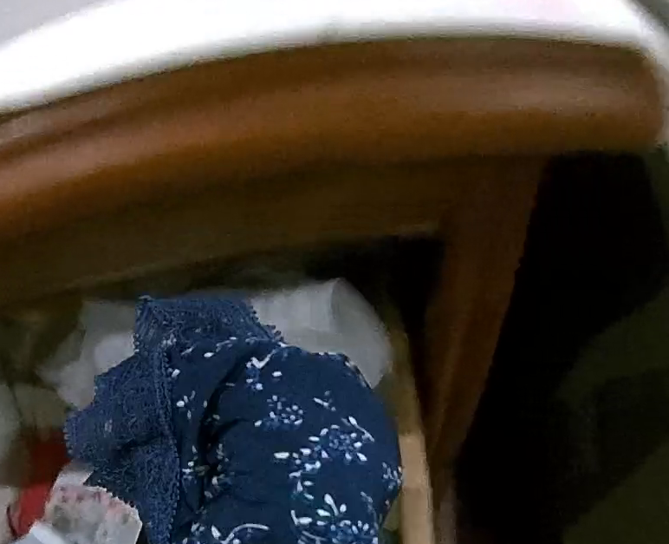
### Which is farther out, the spot at (615,336) or the spot at (94,24)?
spot at (615,336)

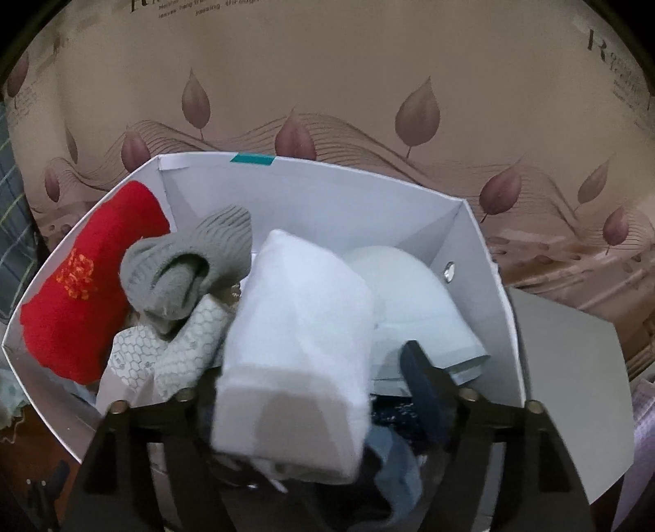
### Which is farther out, the spot at (460,302) or the spot at (159,412)?
spot at (460,302)

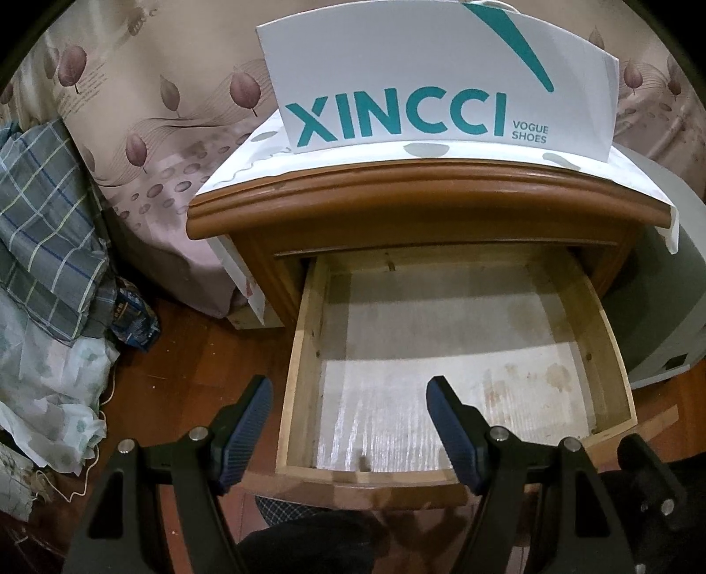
### Which is farther out, the spot at (281,306) or the spot at (137,168)?
spot at (137,168)

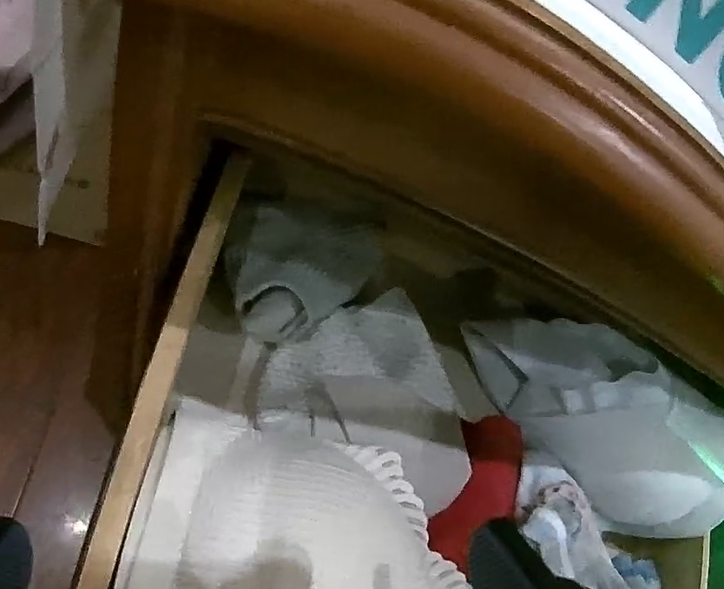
### Which is farther out, the spot at (326,323) or the spot at (357,7)?
spot at (326,323)

